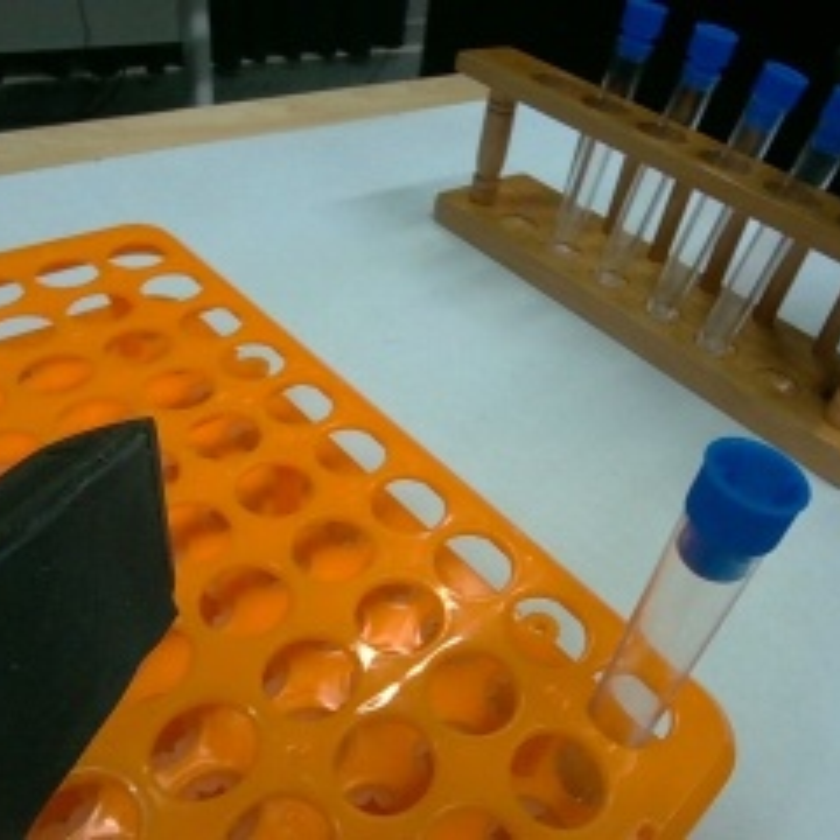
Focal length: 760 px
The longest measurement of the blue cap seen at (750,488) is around 0.9 inches.
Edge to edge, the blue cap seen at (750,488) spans 0.5 inches.
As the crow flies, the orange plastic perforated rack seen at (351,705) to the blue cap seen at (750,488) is 3.3 inches.
